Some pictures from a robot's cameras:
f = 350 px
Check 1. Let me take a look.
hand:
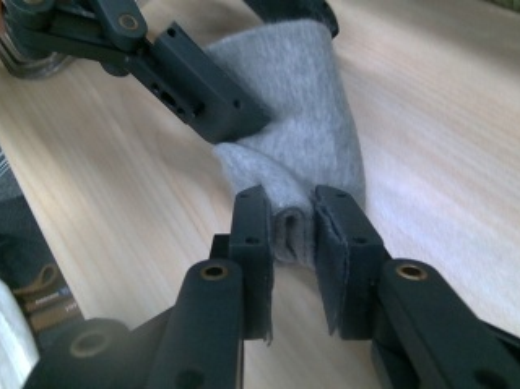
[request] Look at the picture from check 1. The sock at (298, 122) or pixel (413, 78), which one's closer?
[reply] The sock at (298, 122).
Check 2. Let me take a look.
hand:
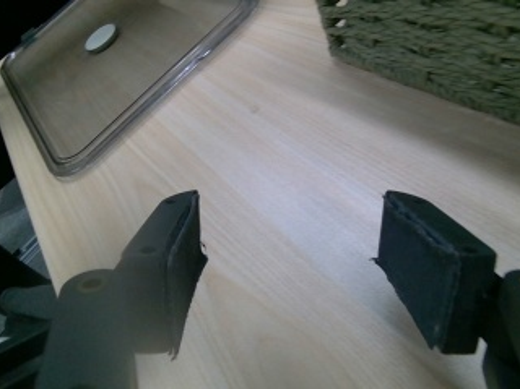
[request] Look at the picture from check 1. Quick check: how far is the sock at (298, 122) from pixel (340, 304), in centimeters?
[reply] 4.8 cm.
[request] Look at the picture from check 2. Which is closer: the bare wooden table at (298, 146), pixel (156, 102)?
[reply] The bare wooden table at (298, 146).
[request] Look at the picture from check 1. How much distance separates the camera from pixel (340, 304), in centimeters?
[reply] 7.3 cm.
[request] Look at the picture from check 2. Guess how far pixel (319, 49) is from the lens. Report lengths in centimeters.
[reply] 20.9 cm.
